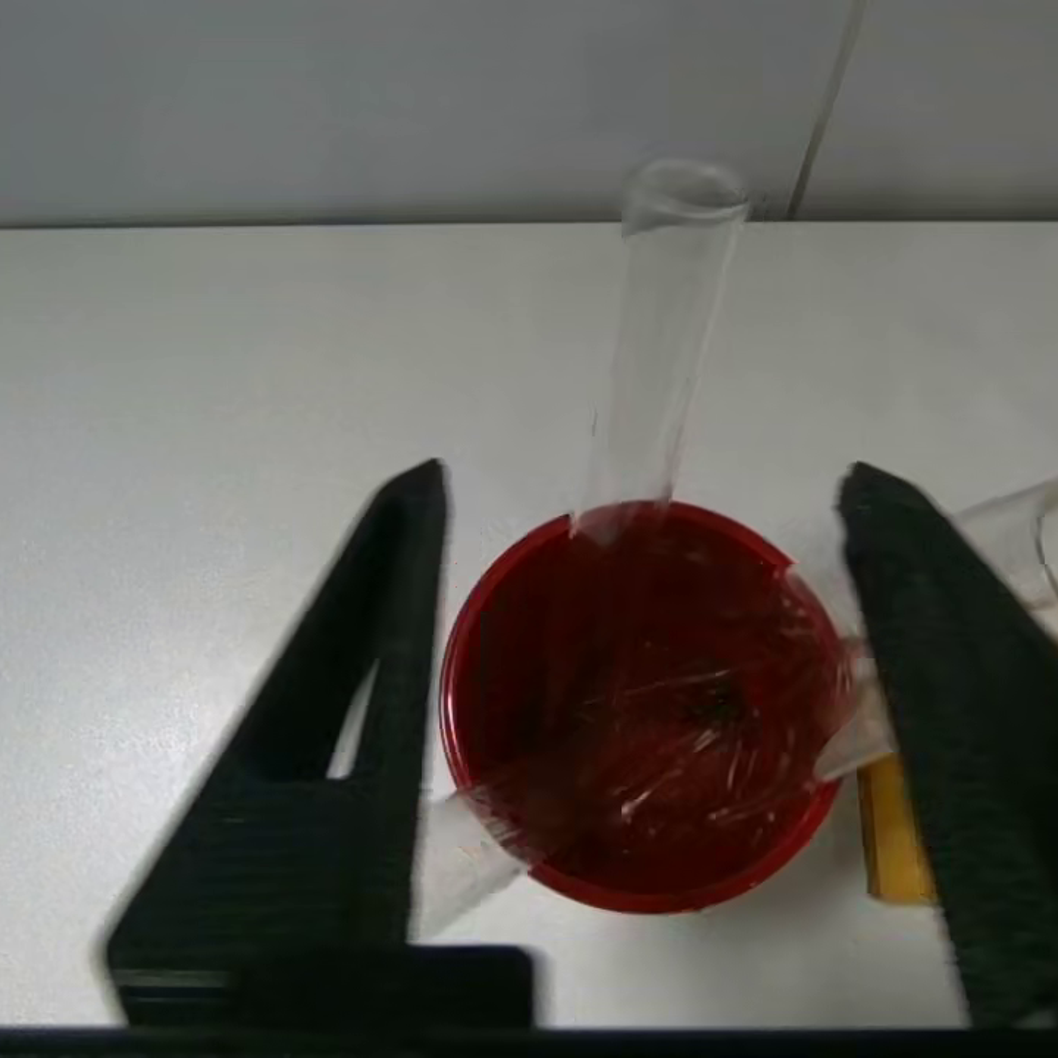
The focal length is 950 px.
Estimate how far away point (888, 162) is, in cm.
31.0
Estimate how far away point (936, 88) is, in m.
0.281
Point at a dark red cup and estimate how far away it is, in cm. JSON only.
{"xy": [642, 656], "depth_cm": 22.8}
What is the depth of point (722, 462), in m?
0.303
